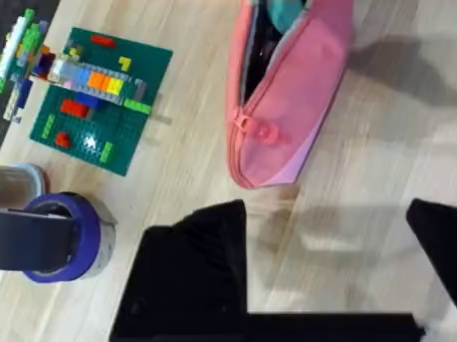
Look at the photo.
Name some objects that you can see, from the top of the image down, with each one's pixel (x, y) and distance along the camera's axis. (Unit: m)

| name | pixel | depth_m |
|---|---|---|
| red lego brick | [100, 40] | 0.458 |
| yellow lego brick | [95, 79] | 0.390 |
| yellow lego brick | [115, 86] | 0.384 |
| pink pencil case | [281, 88] | 0.305 |
| green lego brick | [132, 104] | 0.377 |
| red lego brick | [68, 106] | 0.443 |
| red lego brick | [62, 139] | 0.454 |
| green lego baseplate | [107, 140] | 0.444 |
| blue tape roll | [82, 258] | 0.385 |

